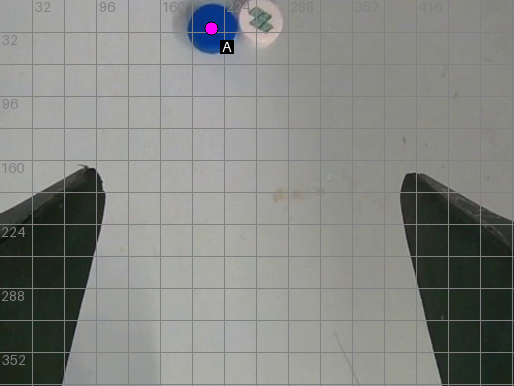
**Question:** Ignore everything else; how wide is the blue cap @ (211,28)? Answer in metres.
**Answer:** approximately 0.032 m

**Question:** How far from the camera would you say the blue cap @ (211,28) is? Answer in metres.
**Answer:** approximately 0.324 m

